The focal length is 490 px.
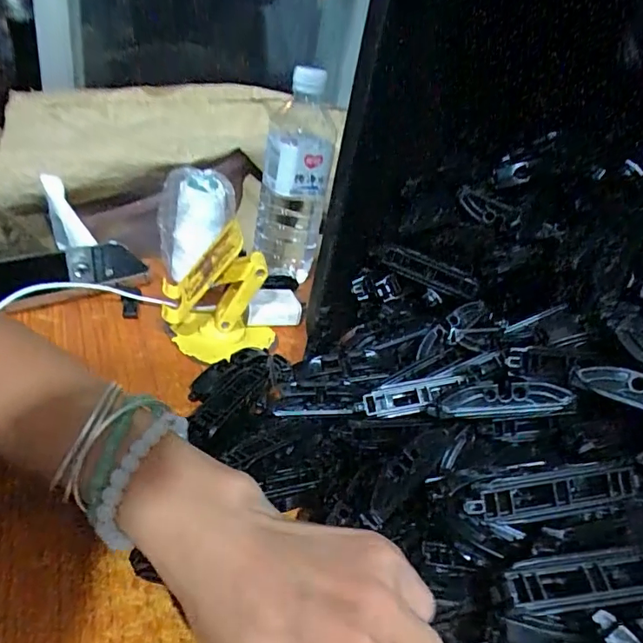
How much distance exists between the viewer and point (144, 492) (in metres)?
0.201

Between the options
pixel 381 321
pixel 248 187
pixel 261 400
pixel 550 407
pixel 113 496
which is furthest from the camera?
pixel 248 187

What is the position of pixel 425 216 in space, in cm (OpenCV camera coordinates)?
(8.4, -8.5, 40.8)

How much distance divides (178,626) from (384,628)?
12.1 cm

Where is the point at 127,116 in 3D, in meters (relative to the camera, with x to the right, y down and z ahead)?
(-0.345, -0.365, 0.878)

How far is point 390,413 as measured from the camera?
1.003 ft

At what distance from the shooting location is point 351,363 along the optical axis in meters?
0.351

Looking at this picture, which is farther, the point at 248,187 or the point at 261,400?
the point at 248,187

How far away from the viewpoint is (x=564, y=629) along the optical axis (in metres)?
0.193

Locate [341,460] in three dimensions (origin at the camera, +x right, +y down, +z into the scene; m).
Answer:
(0.012, 0.087, 0.304)

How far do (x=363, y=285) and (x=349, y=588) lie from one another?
0.838ft

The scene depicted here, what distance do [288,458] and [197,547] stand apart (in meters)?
0.116

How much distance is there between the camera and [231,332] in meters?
0.438

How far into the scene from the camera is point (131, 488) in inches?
7.89

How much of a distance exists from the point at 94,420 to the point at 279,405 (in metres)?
0.133

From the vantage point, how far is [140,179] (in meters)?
0.775

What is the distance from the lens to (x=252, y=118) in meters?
0.856

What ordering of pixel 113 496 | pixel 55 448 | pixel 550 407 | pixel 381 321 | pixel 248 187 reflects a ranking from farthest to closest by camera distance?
1. pixel 248 187
2. pixel 381 321
3. pixel 550 407
4. pixel 55 448
5. pixel 113 496

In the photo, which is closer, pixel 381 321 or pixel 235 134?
pixel 381 321

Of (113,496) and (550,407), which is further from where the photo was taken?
(550,407)

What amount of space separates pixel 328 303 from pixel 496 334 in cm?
13.3

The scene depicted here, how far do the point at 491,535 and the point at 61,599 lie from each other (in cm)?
20.8

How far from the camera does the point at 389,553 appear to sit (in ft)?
0.605
